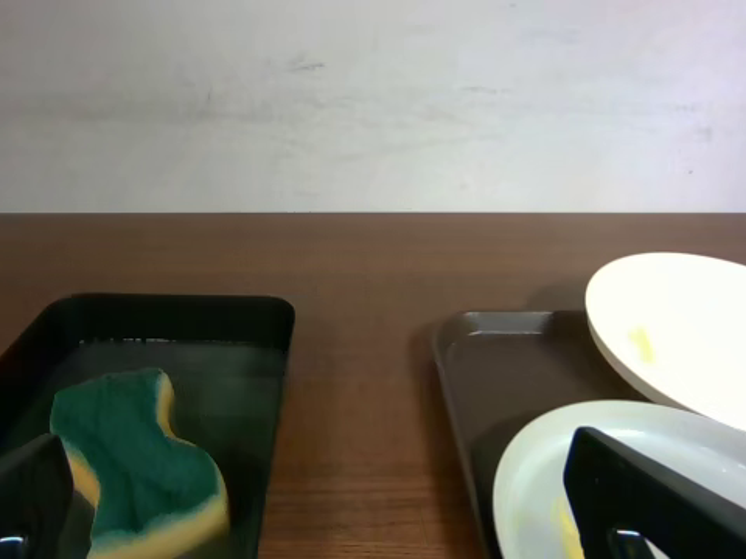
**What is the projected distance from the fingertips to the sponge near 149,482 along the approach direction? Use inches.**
About 4 in along the axis.

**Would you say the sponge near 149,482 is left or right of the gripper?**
Left, I think.

